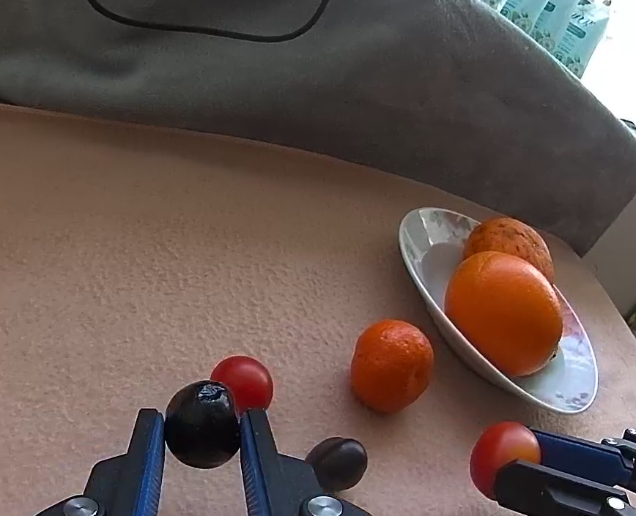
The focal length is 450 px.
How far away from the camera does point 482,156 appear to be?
1.304ft

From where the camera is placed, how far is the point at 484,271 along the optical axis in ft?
0.781

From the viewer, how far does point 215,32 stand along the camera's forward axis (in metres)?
0.227

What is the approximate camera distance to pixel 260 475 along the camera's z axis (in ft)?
0.283

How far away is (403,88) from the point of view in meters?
0.314

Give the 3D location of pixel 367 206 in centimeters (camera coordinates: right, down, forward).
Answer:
(3.8, -3.9, 34.1)

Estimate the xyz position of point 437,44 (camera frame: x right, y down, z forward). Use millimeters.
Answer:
(95, -156, 299)

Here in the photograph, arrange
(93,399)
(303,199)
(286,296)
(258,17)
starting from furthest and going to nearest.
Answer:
(303,199)
(258,17)
(286,296)
(93,399)

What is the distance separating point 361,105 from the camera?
0.311 m

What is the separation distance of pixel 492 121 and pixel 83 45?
329 mm

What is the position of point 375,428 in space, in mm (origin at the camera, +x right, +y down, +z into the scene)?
(28, 75, 192)

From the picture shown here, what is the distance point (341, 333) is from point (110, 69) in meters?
0.217

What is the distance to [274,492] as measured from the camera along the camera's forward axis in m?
0.080

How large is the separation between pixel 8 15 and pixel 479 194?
1.409ft

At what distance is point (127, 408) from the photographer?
145mm

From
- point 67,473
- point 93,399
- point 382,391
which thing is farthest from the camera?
point 382,391

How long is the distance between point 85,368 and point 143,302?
1.76 inches

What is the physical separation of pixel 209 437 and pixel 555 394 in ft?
0.767

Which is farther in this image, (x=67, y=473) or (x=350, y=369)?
(x=350, y=369)

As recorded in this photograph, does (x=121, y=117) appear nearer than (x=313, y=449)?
No

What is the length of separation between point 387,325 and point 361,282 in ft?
0.242

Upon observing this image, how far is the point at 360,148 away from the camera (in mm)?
345

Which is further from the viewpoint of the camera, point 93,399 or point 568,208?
point 568,208
